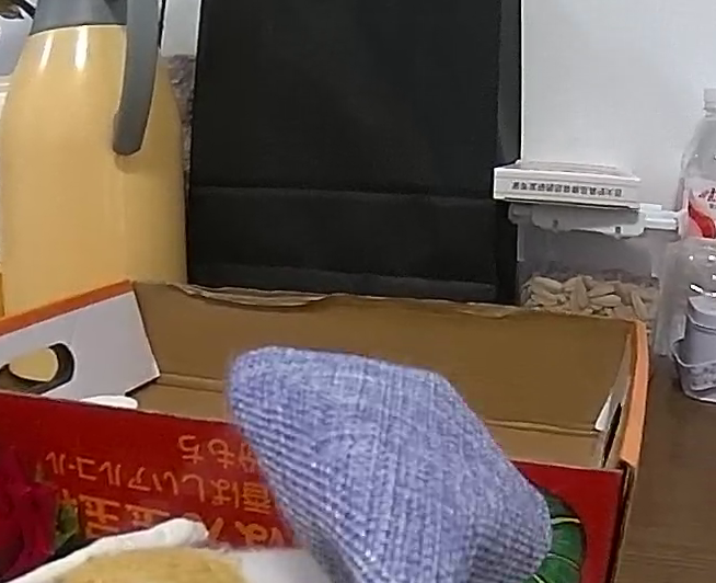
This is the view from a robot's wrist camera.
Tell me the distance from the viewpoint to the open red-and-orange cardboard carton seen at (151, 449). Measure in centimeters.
Maybe 27.3 cm.

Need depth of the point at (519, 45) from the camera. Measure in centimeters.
63.4 cm or so.

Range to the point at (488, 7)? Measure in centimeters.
Approximately 55.3 cm.

